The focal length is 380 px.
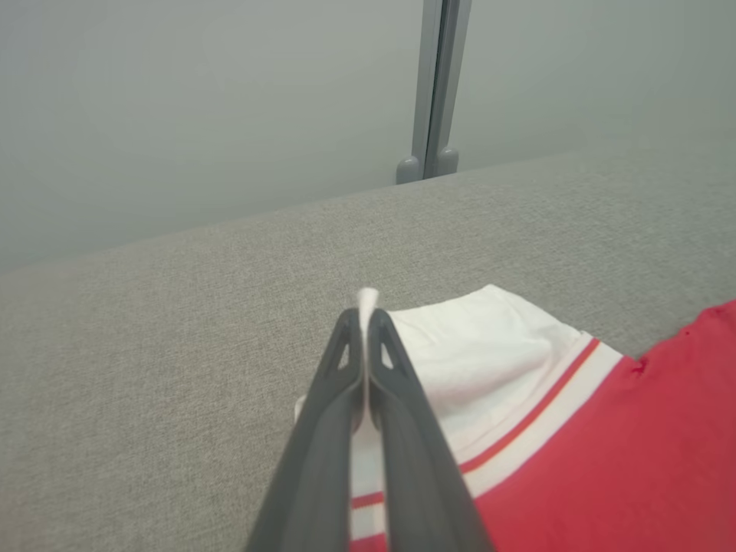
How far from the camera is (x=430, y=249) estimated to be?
0.241 metres

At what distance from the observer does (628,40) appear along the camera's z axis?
604 millimetres

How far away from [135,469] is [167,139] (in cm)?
42.2

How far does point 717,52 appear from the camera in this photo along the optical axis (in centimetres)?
68.0

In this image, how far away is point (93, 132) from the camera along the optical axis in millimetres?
422

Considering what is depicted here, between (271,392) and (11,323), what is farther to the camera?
(11,323)

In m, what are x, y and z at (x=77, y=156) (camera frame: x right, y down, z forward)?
(-0.333, -0.137, 0.430)

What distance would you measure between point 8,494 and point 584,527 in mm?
215

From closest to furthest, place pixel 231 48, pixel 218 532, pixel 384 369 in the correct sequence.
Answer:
pixel 384 369
pixel 218 532
pixel 231 48

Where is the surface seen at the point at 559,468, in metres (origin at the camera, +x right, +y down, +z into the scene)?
(0.071, 0.071, 0.134)

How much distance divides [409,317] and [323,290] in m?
0.057

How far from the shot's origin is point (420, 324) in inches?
7.00

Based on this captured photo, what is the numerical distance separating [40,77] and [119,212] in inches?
6.47

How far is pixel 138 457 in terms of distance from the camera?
0.147 m

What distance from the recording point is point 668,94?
711mm

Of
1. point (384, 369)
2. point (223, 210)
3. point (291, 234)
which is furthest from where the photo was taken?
point (223, 210)

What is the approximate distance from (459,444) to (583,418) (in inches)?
2.05

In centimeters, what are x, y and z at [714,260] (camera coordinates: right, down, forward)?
(21.8, -1.0, 22.7)

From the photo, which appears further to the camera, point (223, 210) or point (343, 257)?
point (223, 210)

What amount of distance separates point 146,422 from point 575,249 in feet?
0.830

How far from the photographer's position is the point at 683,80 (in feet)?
2.288

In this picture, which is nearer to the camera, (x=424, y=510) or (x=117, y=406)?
(x=424, y=510)

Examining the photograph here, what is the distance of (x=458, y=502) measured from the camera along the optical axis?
5.6 centimetres
